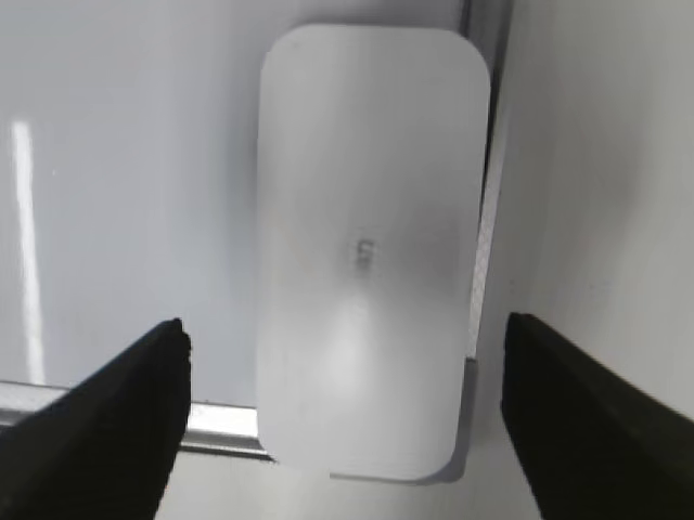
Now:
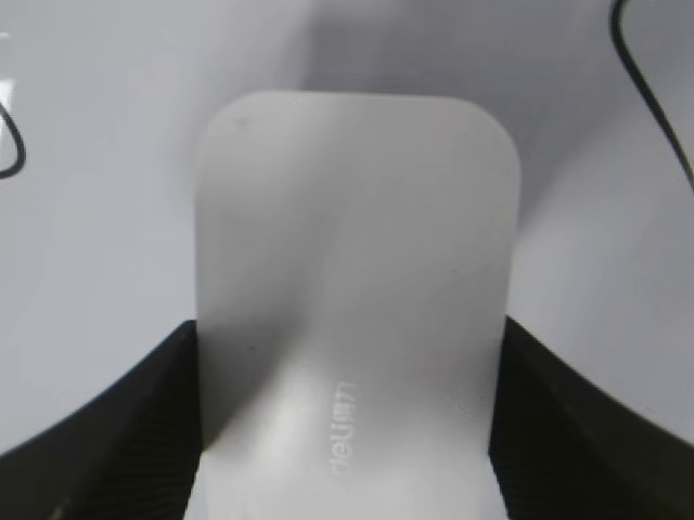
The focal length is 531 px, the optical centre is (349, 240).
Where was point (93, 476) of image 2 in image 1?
on the gripper
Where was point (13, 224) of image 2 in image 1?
out of view
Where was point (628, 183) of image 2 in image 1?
out of view
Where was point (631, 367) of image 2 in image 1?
out of view
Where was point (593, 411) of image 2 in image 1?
on the gripper
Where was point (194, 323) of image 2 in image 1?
on the gripper
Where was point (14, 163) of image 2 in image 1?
out of view
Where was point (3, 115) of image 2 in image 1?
out of view
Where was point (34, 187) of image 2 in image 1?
out of view
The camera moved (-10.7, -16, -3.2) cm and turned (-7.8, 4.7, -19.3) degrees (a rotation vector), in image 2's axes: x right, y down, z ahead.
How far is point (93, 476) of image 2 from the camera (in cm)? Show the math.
Same point in image 1: it moves with the camera, so can't triangulate
Estimated depth: about 6.5 cm
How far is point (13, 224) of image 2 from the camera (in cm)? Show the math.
Same point in image 1: out of view, so can't triangulate
Estimated depth: about 17.8 cm
